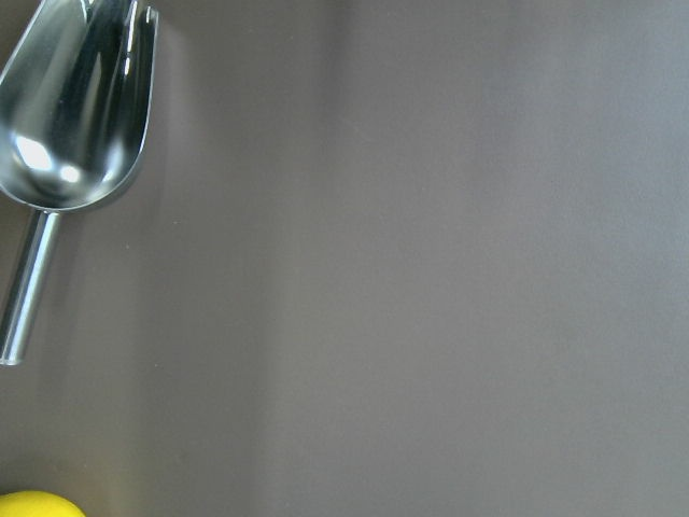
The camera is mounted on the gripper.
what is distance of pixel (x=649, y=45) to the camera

326 millimetres

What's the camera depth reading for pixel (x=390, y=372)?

353 millimetres

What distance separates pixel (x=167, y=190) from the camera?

345 millimetres

